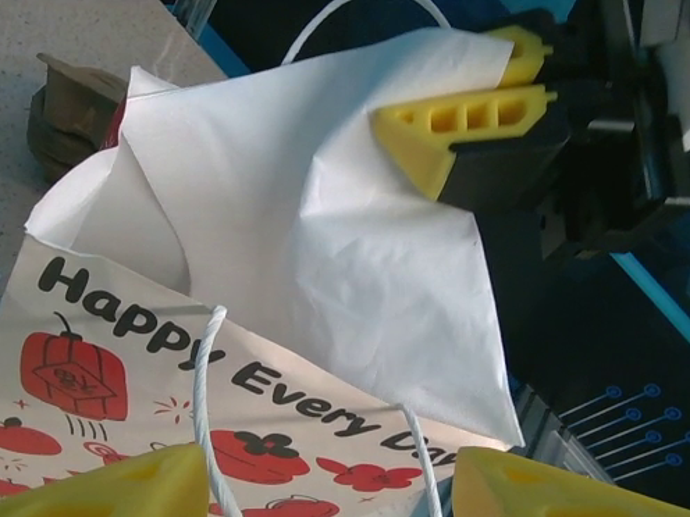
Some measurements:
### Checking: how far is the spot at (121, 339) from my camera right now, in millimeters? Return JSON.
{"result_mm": 190}

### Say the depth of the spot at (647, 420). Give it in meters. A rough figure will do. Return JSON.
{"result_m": 0.68}

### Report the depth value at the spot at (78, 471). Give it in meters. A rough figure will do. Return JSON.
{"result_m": 0.28}

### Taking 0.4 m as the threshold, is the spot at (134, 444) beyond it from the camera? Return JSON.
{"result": false}

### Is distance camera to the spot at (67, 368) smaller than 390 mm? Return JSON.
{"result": true}

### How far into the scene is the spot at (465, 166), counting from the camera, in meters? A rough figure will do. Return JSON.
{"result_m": 0.20}

